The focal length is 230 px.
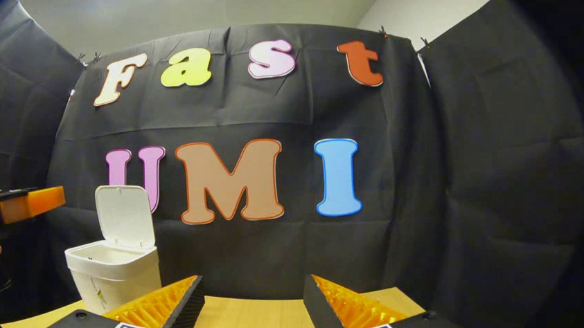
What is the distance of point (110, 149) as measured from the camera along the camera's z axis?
72.1 centimetres

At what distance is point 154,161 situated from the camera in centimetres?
73.0

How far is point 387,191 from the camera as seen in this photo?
75.7 centimetres

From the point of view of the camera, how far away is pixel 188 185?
71.7 centimetres

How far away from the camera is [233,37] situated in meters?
0.895

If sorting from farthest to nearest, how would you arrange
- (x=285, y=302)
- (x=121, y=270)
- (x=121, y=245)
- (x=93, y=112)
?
(x=93, y=112), (x=285, y=302), (x=121, y=245), (x=121, y=270)

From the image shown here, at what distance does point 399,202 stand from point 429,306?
0.609 meters

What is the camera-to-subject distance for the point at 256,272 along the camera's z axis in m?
0.697

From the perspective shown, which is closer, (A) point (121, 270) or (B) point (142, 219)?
(A) point (121, 270)

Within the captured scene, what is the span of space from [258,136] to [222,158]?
0.148 meters

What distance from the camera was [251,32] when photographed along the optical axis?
903 millimetres

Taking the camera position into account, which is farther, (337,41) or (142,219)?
(337,41)

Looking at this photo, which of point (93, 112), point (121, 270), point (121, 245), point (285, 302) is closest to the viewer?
point (121, 270)

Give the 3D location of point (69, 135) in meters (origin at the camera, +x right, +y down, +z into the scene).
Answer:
(-1.078, -0.225, 0.722)

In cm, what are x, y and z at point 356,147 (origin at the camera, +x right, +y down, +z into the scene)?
(22.8, -7.0, 78.5)

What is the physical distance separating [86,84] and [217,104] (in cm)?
88.0

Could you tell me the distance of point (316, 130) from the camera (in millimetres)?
787

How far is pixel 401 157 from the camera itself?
77.4 cm

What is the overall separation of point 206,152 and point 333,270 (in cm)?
64.5

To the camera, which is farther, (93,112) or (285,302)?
(93,112)

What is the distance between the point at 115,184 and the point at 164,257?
0.387 m

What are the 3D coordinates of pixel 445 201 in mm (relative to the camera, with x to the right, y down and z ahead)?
(628, 135, 763)

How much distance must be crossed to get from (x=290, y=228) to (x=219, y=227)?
24.2 centimetres
